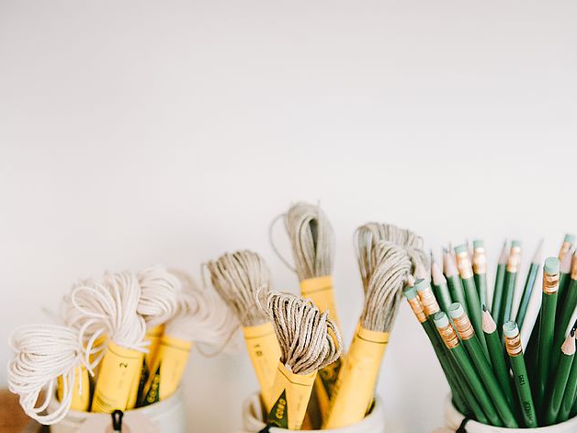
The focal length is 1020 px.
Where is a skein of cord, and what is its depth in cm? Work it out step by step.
Location: (316, 283)
Opposite edges: (307, 204), (327, 414)
Size in pixels = √((327 - 307)² + (414 - 204)²) = 211 px
Real size ≈ 11.6 cm
Depth = focal length · real size / size in pixels = 1020 · 11.6 / 211 = 56.1 cm
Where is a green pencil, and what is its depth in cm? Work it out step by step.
Location: (548, 324)
Opposite edges: (542, 399), (551, 257)
Size in pixels = √((551 - 542)² + (399 - 257)²) = 142 px
Real size ≈ 7.1 cm
Depth = focal length · real size / size in pixels = 1020 · 7.1 / 142 = 51.0 cm
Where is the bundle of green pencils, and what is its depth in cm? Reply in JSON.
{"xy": [502, 319], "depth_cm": 54.8}
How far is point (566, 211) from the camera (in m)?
0.615
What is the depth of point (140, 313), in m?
0.543
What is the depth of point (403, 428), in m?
0.651
